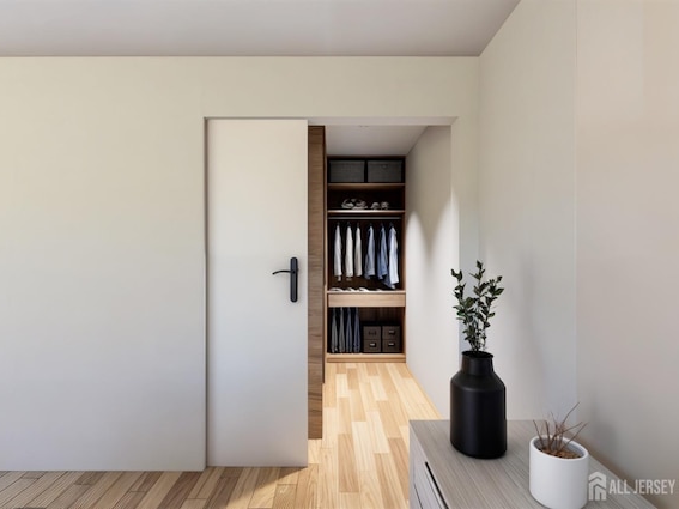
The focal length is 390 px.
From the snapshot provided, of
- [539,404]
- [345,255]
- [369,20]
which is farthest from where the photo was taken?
[345,255]

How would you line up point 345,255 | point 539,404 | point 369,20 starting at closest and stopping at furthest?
point 539,404
point 369,20
point 345,255

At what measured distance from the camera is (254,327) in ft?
7.65

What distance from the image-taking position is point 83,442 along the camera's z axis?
7.42 feet

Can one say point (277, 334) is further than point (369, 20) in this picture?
Yes

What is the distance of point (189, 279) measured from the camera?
2270 millimetres

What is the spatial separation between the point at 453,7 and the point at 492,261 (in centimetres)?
124

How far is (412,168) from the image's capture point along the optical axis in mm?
4134

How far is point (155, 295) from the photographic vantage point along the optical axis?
2.27 meters

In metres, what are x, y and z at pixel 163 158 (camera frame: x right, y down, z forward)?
(-1.03, -0.56, 2.27)

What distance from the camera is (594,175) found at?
1.27 m

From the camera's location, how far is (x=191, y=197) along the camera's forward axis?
2270mm

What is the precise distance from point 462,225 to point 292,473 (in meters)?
1.74

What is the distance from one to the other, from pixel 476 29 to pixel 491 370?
67.2 inches

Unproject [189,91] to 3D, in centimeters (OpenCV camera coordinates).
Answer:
(-88, -95, 227)

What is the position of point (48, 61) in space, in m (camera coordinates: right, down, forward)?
(-1.69, -1.12, 2.25)

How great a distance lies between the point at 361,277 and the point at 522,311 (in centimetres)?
310

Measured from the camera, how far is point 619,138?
1.16 metres

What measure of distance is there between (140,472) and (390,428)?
1628 mm

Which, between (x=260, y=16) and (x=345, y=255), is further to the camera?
(x=345, y=255)

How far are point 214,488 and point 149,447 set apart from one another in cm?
48

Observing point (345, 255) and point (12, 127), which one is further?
point (345, 255)

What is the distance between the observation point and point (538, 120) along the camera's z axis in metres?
1.61
